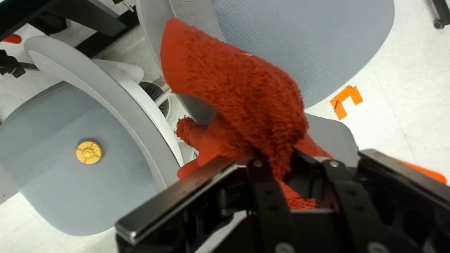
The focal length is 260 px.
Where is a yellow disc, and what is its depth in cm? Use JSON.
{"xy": [89, 152], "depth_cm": 77.7}
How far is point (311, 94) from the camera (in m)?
0.714
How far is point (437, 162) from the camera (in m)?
1.367
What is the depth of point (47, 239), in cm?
129.9
